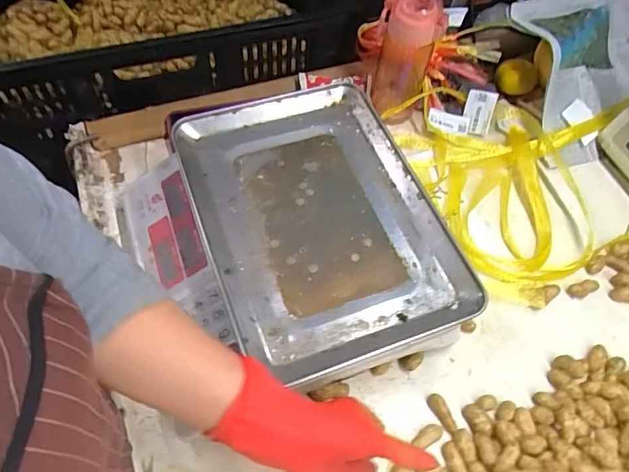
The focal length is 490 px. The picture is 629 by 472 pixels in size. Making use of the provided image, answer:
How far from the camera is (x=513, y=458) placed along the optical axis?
482mm

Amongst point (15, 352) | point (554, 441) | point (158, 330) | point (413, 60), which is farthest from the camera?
point (413, 60)

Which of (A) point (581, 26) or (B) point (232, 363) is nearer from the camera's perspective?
(B) point (232, 363)

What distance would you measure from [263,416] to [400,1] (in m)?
0.490

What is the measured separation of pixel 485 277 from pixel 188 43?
1.617 ft

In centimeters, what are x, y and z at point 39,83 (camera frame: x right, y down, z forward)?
(-38.0, -21.1, 67.2)

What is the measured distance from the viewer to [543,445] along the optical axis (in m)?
0.494

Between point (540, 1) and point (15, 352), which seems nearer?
point (15, 352)

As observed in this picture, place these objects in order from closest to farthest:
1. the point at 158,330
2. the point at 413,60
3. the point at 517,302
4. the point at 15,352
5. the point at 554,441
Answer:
the point at 15,352, the point at 158,330, the point at 554,441, the point at 517,302, the point at 413,60

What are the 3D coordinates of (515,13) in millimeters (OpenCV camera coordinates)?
(273, -303, 683)

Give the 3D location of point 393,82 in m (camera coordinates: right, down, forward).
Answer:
(0.113, -0.219, 0.714)

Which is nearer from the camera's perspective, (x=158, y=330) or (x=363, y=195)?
(x=158, y=330)

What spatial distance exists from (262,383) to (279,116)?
337mm

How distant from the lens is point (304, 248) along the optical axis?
50.6 centimetres

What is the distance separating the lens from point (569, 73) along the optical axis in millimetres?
690

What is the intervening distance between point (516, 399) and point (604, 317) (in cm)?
15.6

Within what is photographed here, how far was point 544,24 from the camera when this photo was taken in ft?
2.261

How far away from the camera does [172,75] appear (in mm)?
730

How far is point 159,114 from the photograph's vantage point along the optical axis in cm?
69.9

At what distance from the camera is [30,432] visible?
0.666ft

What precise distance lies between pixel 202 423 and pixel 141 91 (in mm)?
558

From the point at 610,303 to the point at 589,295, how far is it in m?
0.026

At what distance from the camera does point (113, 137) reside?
68.9 cm
